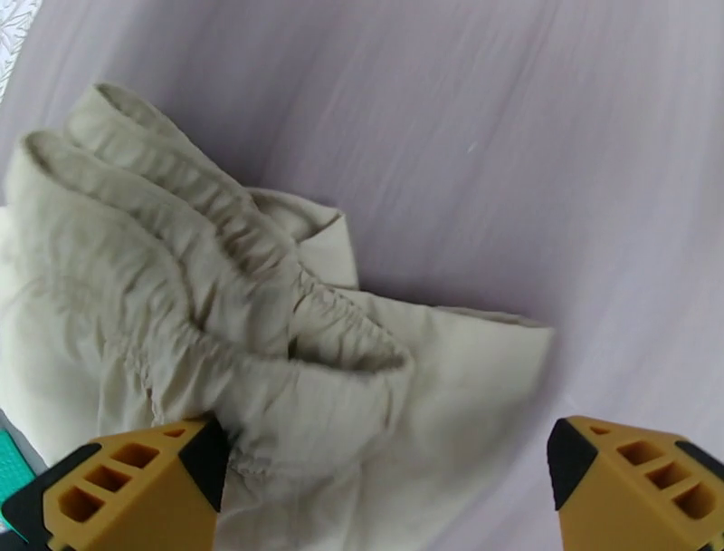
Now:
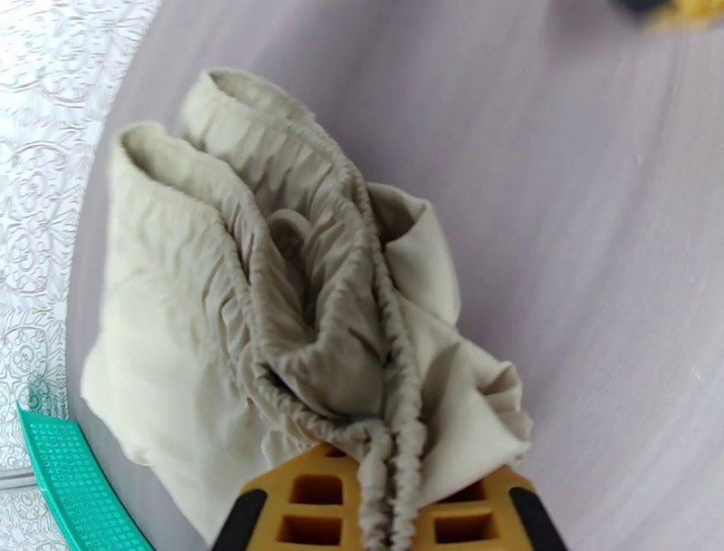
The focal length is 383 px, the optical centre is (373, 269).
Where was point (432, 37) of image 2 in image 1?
[252, 21]
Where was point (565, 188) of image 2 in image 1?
[376, 181]
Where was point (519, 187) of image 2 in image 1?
[324, 182]
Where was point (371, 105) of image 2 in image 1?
[188, 102]
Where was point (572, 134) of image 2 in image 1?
[389, 118]
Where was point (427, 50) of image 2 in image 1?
[246, 36]
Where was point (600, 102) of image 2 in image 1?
[429, 78]
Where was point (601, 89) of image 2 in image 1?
[433, 62]
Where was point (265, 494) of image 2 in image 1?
on the gripper
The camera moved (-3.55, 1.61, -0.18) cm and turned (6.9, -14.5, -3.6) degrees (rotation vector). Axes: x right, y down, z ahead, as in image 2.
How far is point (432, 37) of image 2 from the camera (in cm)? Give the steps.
Same point in image 1: (252, 21)
Lens distortion: too large to triangulate
Depth by eye ≈ 14.4 cm
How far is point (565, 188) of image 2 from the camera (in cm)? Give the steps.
Same point in image 1: (376, 181)
Lens distortion: too large to triangulate
Depth by eye ≈ 12.1 cm
